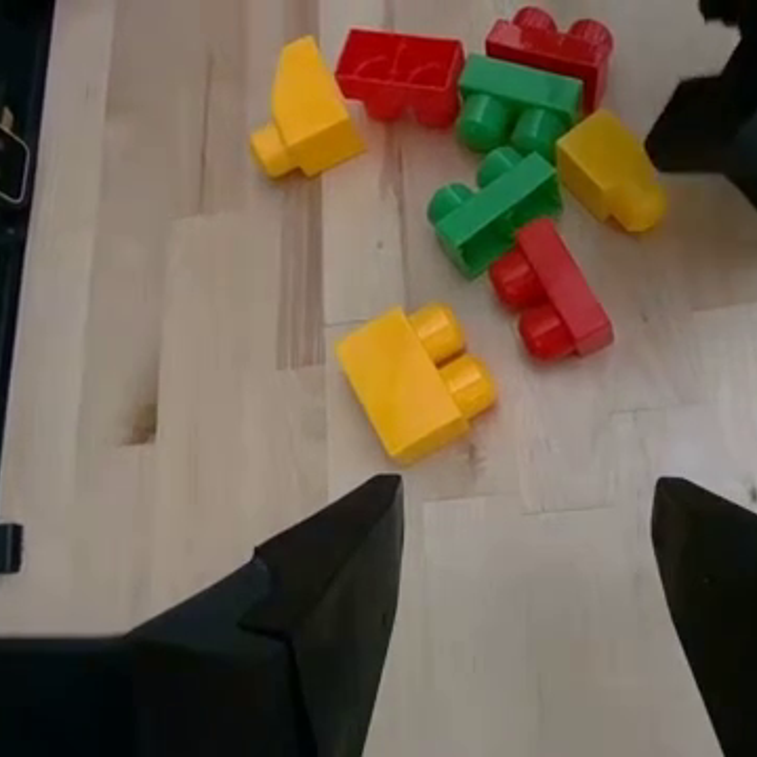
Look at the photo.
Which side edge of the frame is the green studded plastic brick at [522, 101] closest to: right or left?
right
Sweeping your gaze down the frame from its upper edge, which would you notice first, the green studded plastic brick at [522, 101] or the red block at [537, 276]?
the green studded plastic brick
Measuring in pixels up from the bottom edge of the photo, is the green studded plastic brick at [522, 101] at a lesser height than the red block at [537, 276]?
no
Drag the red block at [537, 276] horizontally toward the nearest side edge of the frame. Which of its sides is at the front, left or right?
right
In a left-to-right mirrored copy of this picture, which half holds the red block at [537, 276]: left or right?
left
